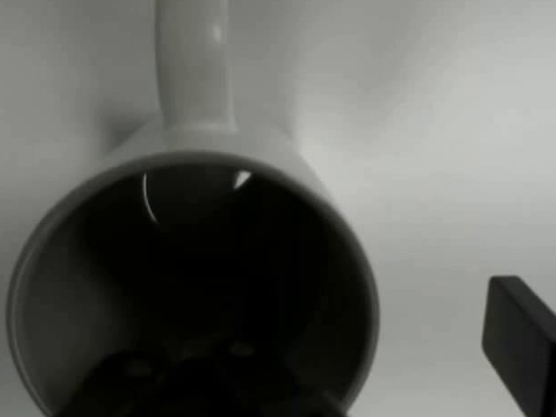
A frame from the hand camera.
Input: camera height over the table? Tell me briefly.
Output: It's 252 mm up.
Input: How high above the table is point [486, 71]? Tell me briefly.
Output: It's 0 mm up.
